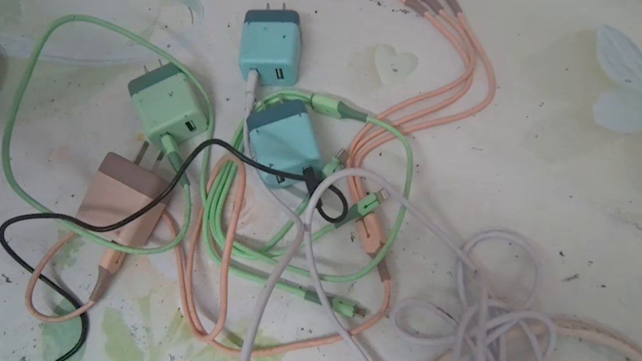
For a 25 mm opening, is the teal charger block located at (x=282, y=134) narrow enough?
no
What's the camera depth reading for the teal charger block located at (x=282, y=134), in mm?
about 253 mm
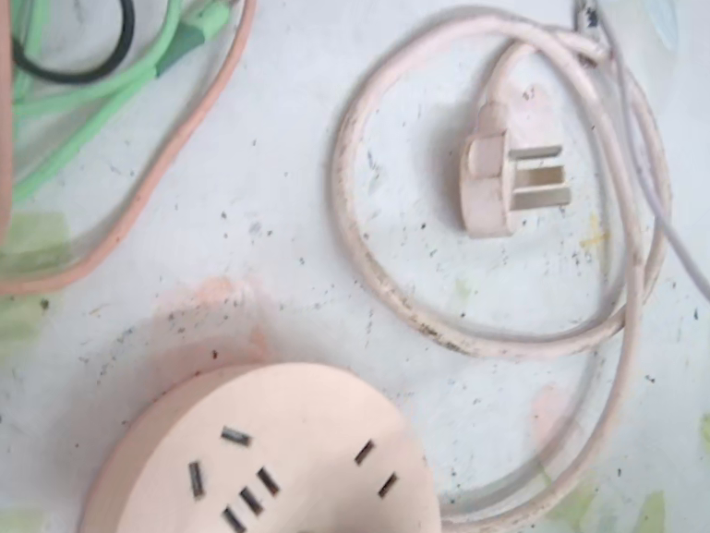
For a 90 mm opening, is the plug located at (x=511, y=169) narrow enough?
yes
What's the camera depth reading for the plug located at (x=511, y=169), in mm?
about 218 mm
